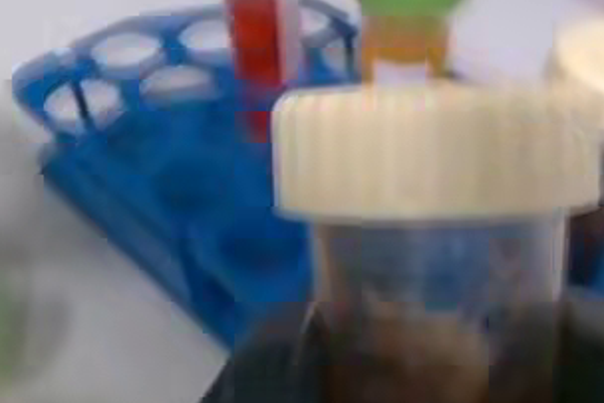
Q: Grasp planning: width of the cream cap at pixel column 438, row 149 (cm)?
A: Roughly 1.3 cm
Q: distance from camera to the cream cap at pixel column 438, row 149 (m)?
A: Roughly 0.072 m
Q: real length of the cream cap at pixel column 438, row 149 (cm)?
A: Roughly 3.3 cm
